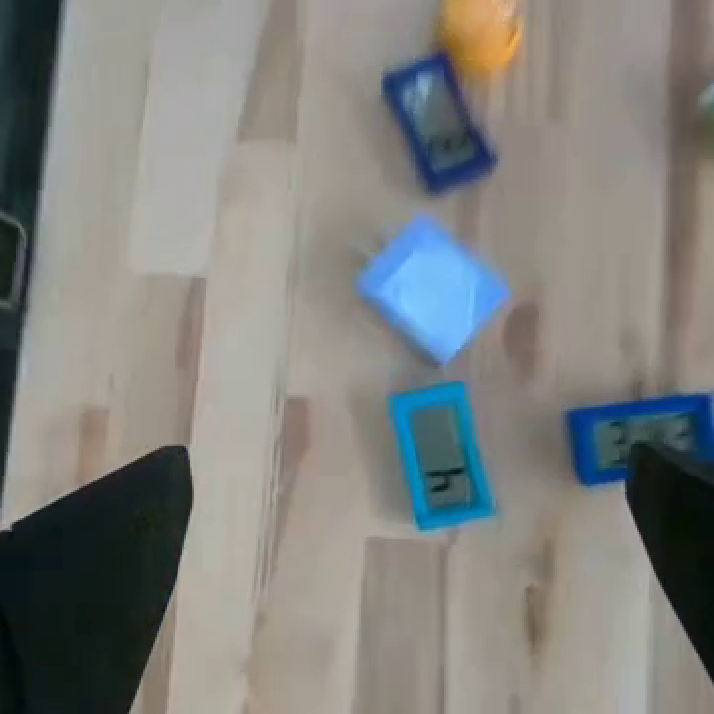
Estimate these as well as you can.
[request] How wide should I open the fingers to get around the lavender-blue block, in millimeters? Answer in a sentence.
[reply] To grasp the lavender-blue block, the gripper must open about 54 millimetres.
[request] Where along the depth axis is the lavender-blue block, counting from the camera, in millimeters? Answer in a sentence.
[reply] The estimated depth of the lavender-blue block from the camera is 285 millimetres.
